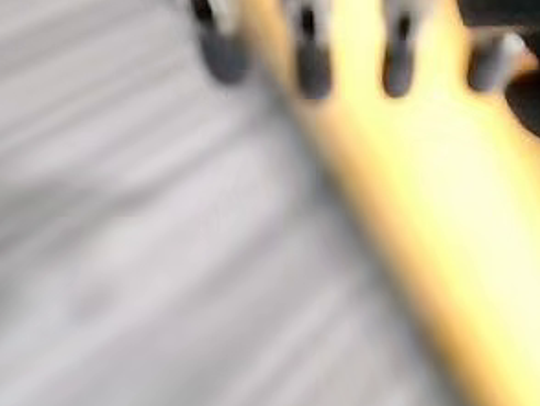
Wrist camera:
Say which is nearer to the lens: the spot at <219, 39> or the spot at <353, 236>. spot at <219, 39>
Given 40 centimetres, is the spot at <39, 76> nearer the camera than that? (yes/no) no
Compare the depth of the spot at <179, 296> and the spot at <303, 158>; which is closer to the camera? spot at <179, 296>
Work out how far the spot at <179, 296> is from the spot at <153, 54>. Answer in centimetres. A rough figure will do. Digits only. 26
